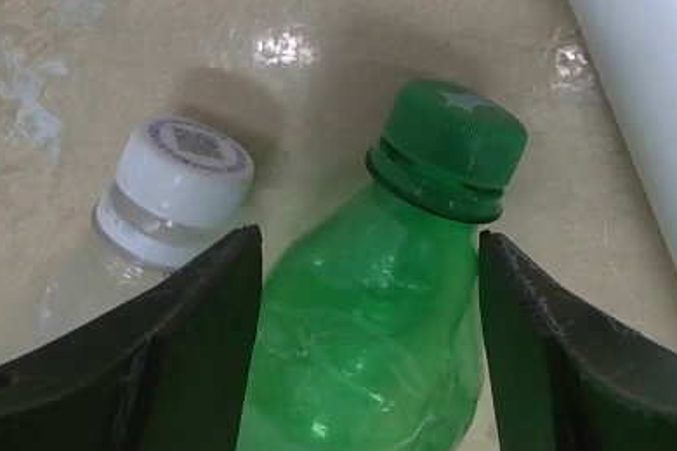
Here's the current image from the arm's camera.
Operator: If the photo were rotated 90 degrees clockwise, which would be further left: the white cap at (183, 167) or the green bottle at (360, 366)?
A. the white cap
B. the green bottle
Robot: B
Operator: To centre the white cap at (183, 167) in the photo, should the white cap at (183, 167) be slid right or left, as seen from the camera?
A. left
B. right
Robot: B
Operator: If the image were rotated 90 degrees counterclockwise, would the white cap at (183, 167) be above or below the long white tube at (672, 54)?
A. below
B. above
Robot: A
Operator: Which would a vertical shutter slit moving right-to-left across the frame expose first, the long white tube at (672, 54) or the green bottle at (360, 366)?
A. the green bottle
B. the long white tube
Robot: B
